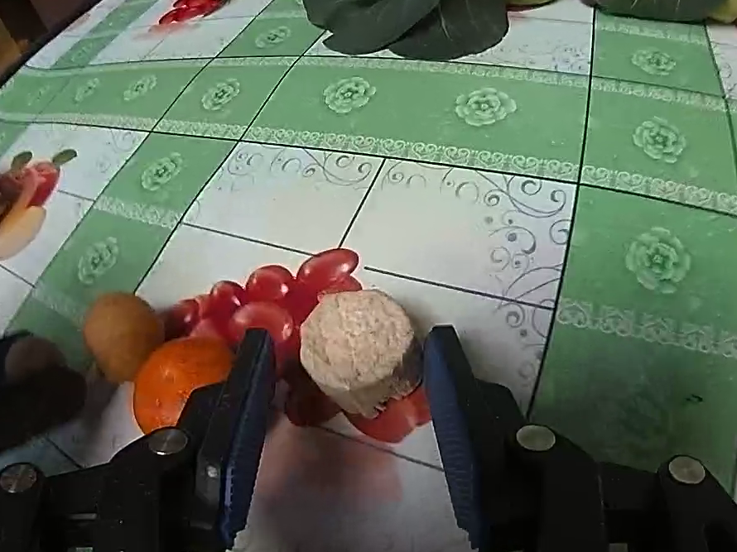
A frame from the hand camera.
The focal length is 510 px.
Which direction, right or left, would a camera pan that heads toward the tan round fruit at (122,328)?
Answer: Left.
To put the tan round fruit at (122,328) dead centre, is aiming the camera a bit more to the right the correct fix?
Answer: No.
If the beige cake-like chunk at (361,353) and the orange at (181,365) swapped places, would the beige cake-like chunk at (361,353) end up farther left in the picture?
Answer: Yes.
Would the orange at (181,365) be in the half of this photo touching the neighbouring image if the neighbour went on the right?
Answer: No.
